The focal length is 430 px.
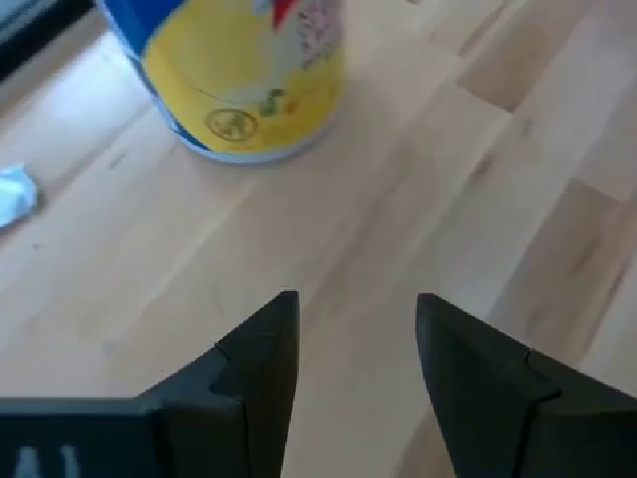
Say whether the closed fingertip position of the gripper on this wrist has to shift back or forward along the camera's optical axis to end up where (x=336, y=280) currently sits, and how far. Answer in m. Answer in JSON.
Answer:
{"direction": "forward", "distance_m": 0.102}

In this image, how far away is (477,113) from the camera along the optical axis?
0.801 ft

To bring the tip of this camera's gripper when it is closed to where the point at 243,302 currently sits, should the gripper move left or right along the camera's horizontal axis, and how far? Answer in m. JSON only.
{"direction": "left", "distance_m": 0.048}

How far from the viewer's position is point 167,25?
153 millimetres

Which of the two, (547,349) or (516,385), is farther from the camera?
(547,349)

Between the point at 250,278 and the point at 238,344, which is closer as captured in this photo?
the point at 238,344

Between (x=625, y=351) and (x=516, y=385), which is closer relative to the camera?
(x=516, y=385)

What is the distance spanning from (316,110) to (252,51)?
0.058 meters

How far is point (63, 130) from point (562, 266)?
28.7 centimetres

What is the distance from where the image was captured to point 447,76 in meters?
0.256

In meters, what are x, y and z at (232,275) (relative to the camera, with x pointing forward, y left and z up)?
(0.216, 0.043, -0.018)

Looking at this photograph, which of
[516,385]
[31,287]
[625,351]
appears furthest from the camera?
[31,287]

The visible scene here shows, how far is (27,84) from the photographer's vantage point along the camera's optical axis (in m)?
0.275

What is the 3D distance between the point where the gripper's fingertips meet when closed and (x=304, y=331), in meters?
0.098

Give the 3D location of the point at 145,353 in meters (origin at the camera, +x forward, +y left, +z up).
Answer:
(0.203, 0.082, -0.054)

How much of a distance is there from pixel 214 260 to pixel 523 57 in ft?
0.716

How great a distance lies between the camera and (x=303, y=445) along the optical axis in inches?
7.21

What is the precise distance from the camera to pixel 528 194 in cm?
22.2

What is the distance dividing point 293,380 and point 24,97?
276 millimetres

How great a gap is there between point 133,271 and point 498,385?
0.644 ft

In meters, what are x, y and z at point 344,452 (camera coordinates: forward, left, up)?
(0.181, -0.011, -0.091)

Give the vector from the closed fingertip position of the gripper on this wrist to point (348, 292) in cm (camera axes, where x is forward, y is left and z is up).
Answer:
(9.9, -0.3, -0.6)

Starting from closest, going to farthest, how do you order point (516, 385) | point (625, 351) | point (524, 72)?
point (516, 385) → point (625, 351) → point (524, 72)

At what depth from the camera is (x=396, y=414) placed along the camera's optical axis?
18.5 cm

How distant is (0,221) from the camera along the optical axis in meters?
0.234

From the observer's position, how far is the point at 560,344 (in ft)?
0.629

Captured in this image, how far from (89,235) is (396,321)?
166mm
